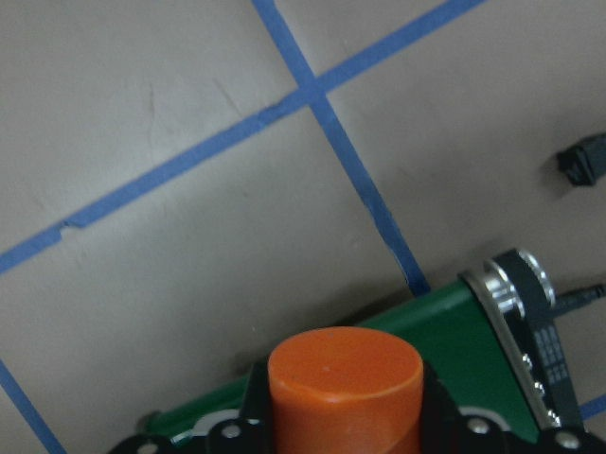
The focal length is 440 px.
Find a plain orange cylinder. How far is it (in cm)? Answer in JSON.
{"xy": [346, 383], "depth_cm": 12.5}
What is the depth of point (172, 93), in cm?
23.1
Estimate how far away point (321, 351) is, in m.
0.140
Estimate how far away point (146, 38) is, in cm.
22.7
